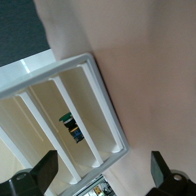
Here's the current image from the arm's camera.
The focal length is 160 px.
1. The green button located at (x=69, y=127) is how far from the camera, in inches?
16.3 inches
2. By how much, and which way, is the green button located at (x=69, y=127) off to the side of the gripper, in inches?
4.3 inches left
